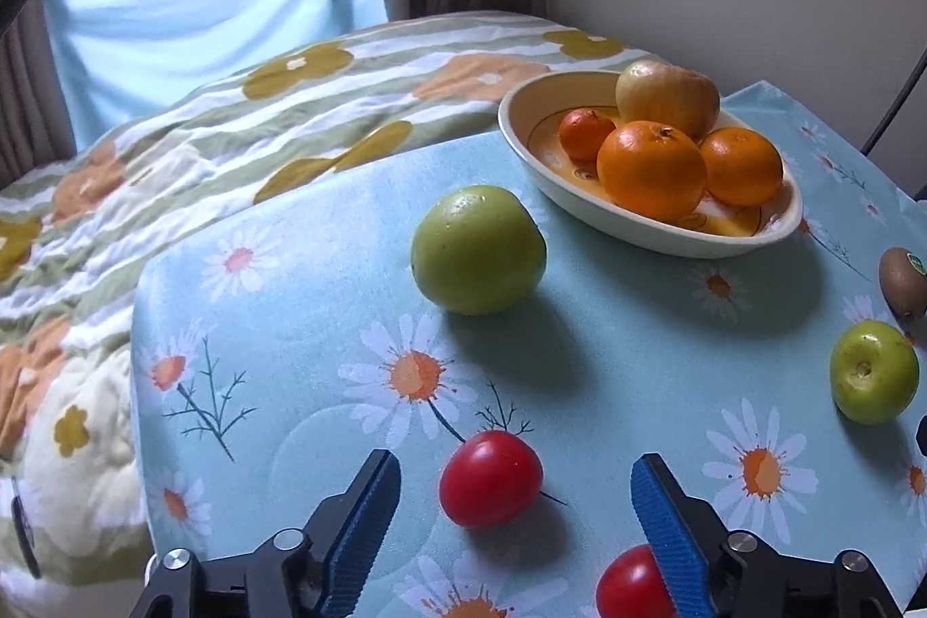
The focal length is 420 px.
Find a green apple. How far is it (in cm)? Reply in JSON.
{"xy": [478, 249], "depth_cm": 14.8}
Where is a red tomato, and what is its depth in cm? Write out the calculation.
Position in the image: (490, 478)
Endpoints: (450, 518), (528, 445)
Apparent size = √((528 - 450)² + (518 - 445)²) = 107 px
Physical size ≈ 3.5 cm
Depth = focal length · physical size / apparent size = 420 · 3.5 / 107 = 13.7 cm
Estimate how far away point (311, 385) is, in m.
0.161
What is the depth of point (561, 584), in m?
0.130
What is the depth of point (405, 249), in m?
0.203
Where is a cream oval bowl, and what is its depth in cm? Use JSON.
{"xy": [785, 224], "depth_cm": 19.1}
